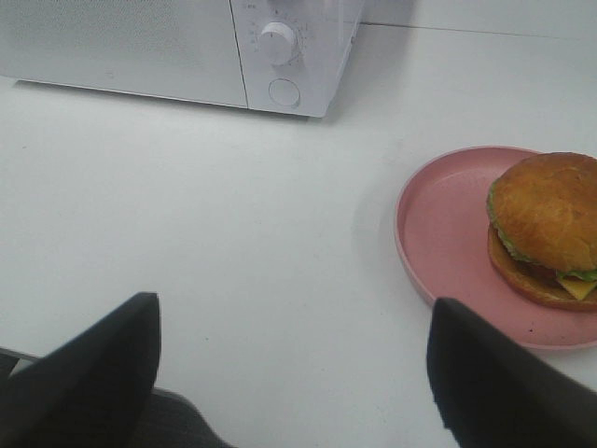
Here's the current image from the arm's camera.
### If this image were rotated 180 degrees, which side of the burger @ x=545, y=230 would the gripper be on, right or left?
right

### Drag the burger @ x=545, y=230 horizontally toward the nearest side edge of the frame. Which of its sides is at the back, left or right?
left

